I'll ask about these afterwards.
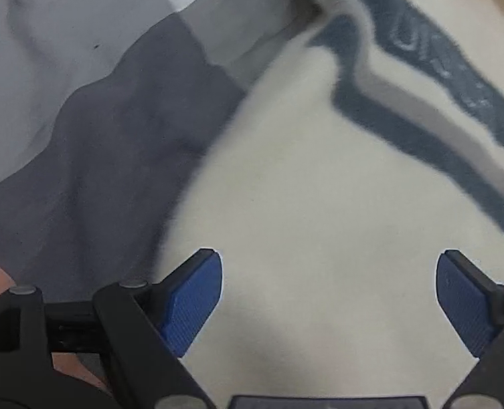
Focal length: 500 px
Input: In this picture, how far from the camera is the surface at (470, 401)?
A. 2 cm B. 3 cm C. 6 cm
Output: C.
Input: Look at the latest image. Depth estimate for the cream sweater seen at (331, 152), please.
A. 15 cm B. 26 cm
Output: B.
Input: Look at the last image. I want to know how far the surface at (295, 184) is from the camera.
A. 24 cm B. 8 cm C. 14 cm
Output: A.
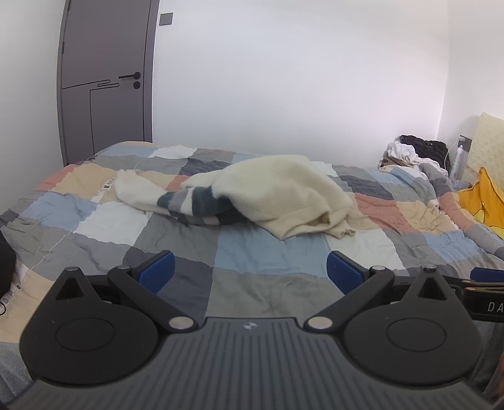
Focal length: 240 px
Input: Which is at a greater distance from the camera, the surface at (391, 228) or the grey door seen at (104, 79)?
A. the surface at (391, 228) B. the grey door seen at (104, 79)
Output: B.
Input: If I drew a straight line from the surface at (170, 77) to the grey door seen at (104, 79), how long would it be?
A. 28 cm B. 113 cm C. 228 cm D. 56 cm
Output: D.
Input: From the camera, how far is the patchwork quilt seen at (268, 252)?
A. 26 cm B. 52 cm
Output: B.
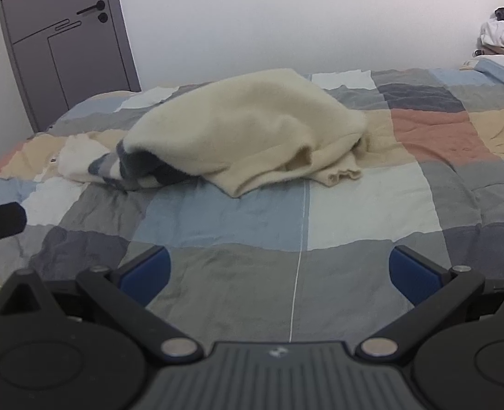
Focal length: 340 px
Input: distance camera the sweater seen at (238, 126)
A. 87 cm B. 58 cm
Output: B.
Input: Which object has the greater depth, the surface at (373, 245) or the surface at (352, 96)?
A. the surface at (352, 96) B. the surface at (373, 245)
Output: A.
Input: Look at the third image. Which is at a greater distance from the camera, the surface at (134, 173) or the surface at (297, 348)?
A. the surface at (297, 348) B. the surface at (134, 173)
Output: B.
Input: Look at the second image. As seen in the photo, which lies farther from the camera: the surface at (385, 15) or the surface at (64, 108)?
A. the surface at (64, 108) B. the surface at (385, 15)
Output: A.
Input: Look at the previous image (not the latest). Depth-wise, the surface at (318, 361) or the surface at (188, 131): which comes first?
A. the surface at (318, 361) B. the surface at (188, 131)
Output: A.
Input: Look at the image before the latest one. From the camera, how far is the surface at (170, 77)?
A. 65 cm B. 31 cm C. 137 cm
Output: C.
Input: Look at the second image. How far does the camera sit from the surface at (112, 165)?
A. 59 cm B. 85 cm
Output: B.
